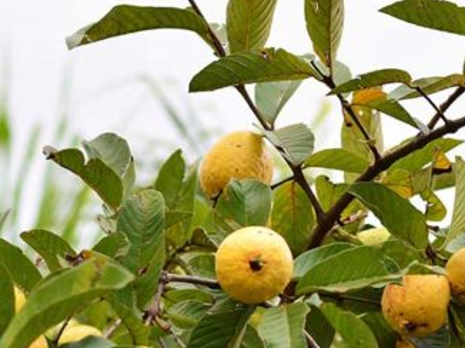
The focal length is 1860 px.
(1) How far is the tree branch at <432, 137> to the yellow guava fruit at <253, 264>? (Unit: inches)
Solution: It comes to 9.3 inches.
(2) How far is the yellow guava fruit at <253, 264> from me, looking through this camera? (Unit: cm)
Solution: Maybe 144.1 centimetres.
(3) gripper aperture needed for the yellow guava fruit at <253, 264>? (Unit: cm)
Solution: About 6.0 centimetres.
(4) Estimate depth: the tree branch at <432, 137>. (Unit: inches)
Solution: Roughly 62.8 inches from the viewpoint.
